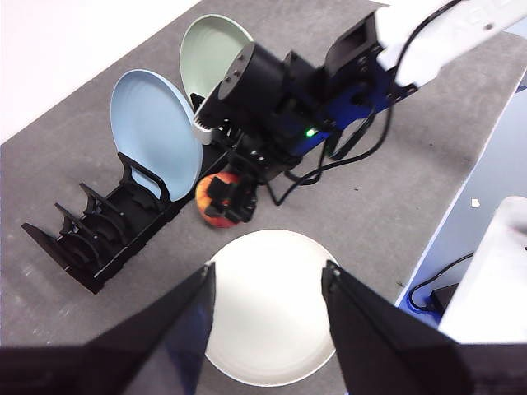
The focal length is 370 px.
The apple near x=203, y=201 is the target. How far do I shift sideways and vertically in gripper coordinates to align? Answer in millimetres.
It's 93 millimetres left and 117 millimetres down in the gripper's frame.
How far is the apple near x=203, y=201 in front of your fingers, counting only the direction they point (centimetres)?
About 37.7 centimetres, forward only.
